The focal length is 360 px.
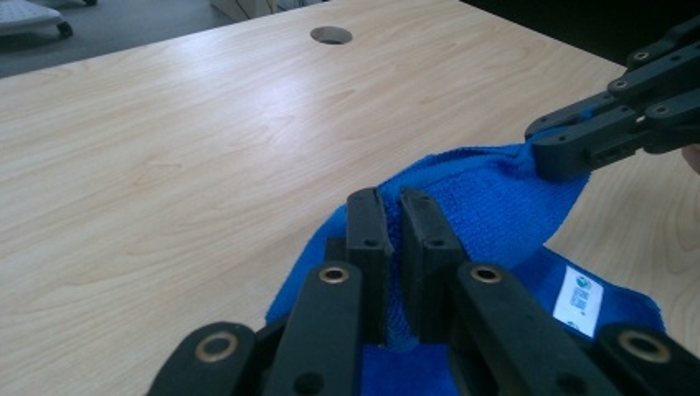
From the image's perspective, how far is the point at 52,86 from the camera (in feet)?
0.986

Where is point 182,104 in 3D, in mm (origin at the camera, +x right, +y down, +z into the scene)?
(-141, -79, 300)

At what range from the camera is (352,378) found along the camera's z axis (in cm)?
4.8

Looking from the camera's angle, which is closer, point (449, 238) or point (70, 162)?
point (449, 238)

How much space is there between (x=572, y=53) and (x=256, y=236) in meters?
0.458

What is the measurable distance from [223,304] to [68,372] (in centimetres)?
7.0

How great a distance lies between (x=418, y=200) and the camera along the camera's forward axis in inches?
3.88

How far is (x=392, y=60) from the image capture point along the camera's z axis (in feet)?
1.278

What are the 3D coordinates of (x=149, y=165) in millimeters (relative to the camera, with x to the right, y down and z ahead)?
(-140, -23, 249)

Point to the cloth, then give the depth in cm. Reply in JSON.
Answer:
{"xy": [486, 198], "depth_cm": 12.2}

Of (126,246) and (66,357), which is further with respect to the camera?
(126,246)

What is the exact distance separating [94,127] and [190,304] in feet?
0.583

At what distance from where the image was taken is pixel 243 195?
0.239 metres

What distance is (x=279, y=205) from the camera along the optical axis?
0.236 m

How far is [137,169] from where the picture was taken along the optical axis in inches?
9.69

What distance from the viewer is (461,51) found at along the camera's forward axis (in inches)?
16.47

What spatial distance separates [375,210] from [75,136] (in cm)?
27.1

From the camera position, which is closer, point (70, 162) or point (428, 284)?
point (428, 284)
